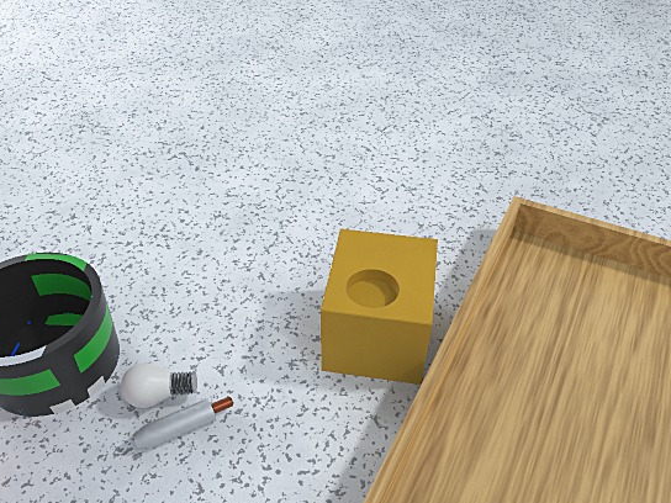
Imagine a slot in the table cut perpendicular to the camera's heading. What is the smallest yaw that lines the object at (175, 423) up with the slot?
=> 28 degrees.
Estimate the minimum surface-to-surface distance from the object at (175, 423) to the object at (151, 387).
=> 0.5 cm.
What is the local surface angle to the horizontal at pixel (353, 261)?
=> 0 degrees.
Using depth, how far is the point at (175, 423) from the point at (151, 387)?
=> 2.2 cm.
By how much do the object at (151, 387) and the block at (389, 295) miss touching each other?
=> 6.6 cm.
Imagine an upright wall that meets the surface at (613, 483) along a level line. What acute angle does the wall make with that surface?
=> 90 degrees.
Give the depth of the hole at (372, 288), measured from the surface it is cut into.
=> 0.8 cm.
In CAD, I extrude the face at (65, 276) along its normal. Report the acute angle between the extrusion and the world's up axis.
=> 87 degrees.
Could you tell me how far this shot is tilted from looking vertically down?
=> 47 degrees.
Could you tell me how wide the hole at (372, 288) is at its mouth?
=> 2.7 cm.
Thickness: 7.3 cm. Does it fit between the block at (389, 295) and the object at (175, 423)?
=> No.
